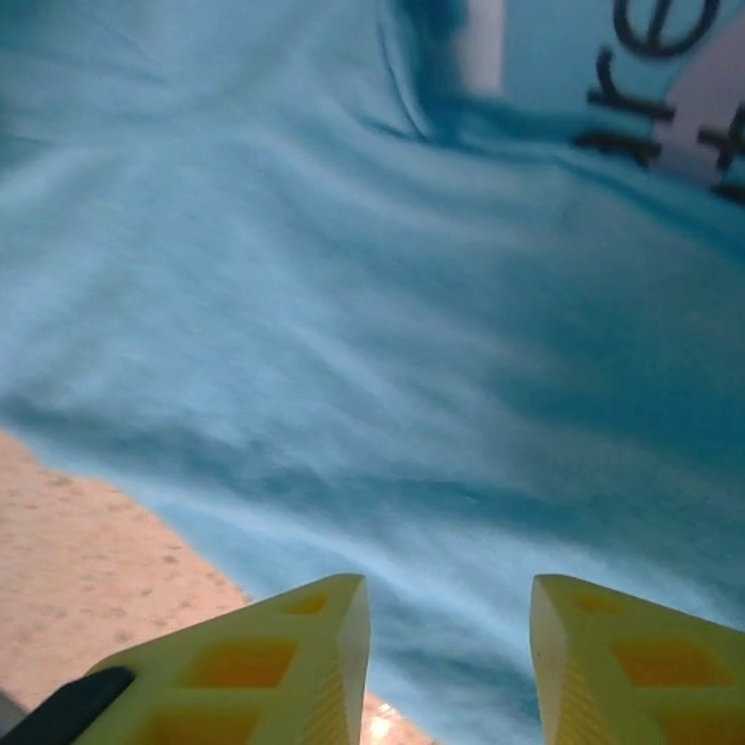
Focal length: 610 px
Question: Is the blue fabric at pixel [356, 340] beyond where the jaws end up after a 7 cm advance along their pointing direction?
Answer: no

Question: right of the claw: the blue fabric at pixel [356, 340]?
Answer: no

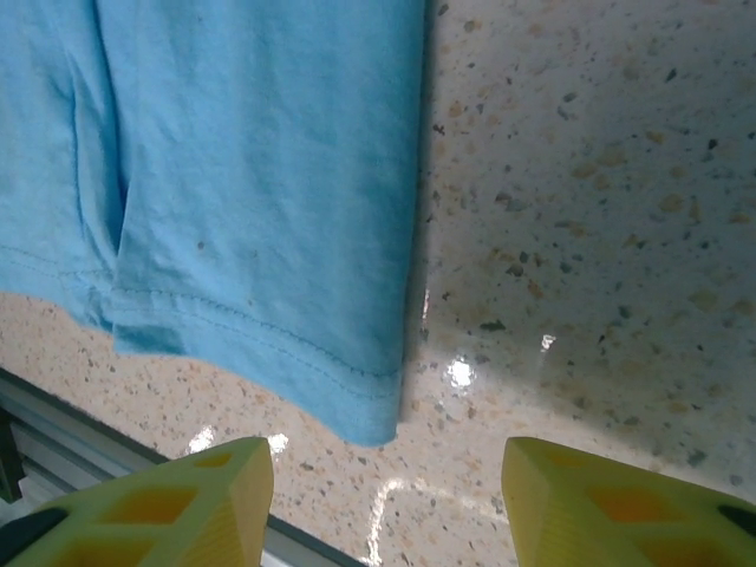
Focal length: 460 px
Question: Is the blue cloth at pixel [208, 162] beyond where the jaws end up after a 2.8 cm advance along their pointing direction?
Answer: yes

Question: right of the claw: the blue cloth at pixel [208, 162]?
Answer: no

